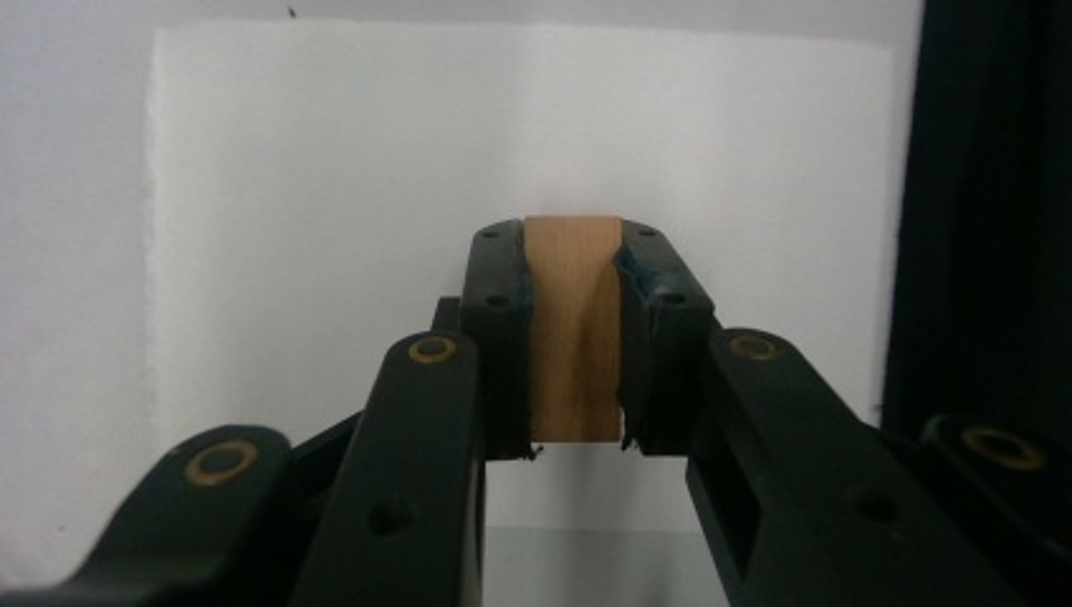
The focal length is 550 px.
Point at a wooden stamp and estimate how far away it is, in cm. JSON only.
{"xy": [572, 322], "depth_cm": 9.2}
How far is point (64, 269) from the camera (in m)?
0.113
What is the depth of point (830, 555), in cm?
4.3
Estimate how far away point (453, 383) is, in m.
0.063
